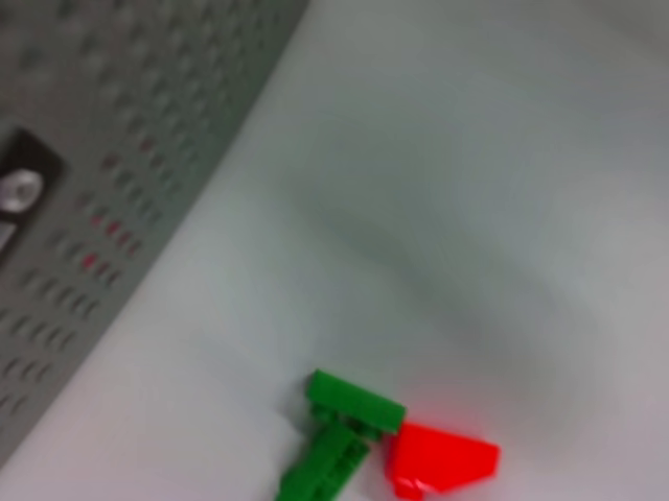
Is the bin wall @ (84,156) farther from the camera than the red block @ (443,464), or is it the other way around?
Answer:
the red block
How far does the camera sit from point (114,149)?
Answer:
14.0 cm
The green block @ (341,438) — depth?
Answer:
20.0 cm
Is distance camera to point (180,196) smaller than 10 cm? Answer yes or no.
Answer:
no
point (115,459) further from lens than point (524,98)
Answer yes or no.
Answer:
no
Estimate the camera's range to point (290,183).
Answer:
22.9 cm
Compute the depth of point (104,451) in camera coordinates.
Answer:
20.7 cm
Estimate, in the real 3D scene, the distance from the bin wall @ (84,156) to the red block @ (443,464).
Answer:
14.0 cm
